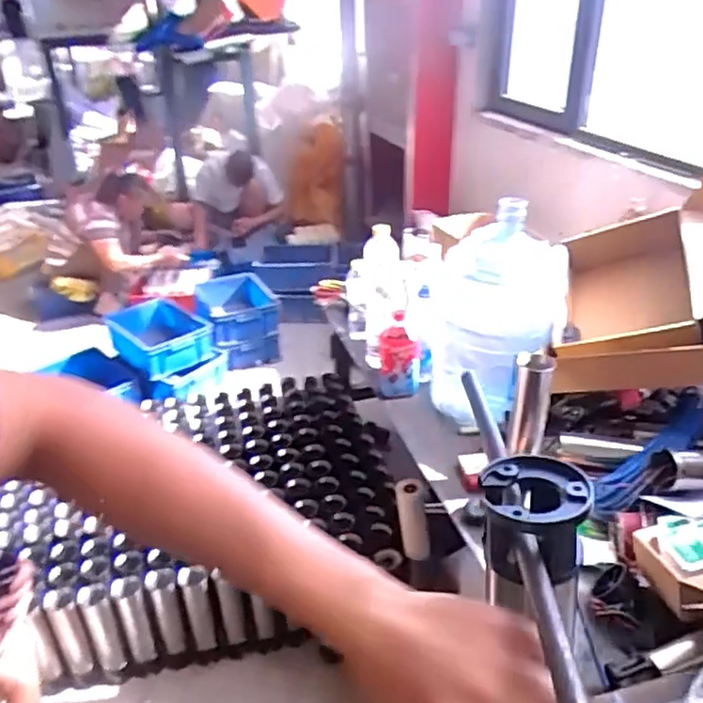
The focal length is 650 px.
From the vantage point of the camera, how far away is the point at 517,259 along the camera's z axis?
1.460 meters

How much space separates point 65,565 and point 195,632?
369 mm

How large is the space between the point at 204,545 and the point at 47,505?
160.3 centimetres

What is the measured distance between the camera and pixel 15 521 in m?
1.781

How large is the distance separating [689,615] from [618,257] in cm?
90.9

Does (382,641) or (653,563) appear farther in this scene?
(653,563)

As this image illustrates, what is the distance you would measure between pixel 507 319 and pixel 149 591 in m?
1.085

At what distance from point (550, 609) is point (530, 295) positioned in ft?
3.913

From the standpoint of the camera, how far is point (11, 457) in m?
0.413

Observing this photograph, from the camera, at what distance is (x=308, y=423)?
2079 mm

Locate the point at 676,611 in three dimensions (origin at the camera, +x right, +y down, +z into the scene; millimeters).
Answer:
(480, 384, 956)

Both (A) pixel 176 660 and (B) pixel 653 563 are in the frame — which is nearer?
(B) pixel 653 563

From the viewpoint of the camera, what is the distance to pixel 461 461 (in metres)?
1.388

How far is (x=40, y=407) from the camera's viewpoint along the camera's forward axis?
419 mm

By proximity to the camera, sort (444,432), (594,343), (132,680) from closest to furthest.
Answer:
(594,343) < (444,432) < (132,680)

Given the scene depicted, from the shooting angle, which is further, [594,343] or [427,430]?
[427,430]

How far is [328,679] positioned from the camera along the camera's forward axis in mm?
1642

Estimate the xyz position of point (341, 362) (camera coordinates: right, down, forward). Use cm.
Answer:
(-3.7, 4.1, 243.4)

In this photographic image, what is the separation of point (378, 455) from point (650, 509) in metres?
0.949

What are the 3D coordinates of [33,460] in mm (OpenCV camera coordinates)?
(-206, 71, 418)

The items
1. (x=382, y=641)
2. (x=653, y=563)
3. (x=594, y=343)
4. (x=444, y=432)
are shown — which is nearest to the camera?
(x=382, y=641)

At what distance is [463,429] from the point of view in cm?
146.9

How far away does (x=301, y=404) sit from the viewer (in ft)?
7.198
